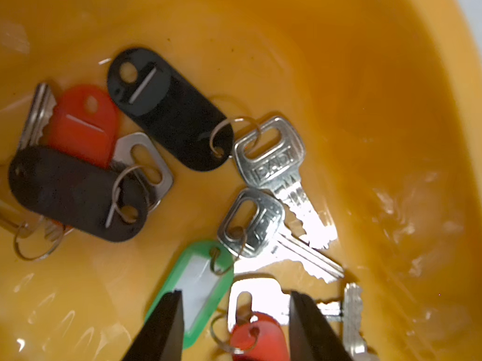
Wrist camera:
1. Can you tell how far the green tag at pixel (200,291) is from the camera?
12.0 cm
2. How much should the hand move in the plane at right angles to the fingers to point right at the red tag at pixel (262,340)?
right by 1.2 cm, down by 3.7 cm
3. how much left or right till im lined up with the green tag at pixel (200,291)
left by 1.2 cm
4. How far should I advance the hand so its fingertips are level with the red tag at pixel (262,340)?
1.5 cm
